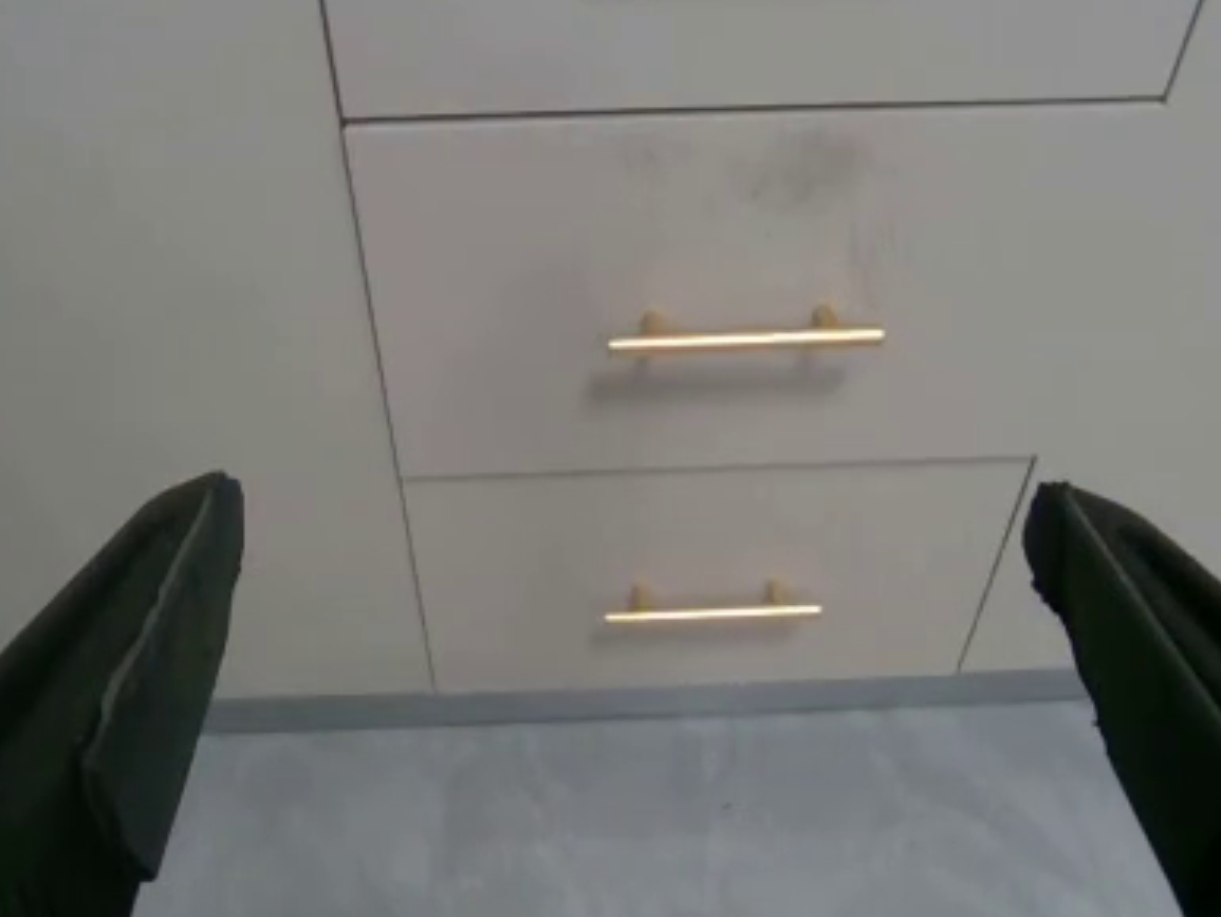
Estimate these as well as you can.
How far are the handle seen at <829, 334> and the white drawer seen at <547, 223> from each other, in centimetres? Return JSON. Answer: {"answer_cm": 17.9}
how big is the white drawer seen at <547, 223> lengthwise
(in centimetres) Return JSON. Answer: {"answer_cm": 45.0}
